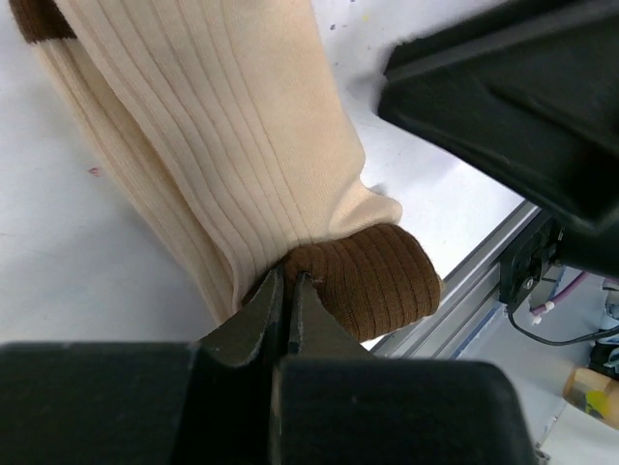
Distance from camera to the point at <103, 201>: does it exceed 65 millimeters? yes
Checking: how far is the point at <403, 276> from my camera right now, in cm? Measured from the camera, the point at <403, 276> is 15.2 centimeters away.
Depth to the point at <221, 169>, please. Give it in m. The z-distance from the camera to the point at <221, 169> is 0.124 meters.
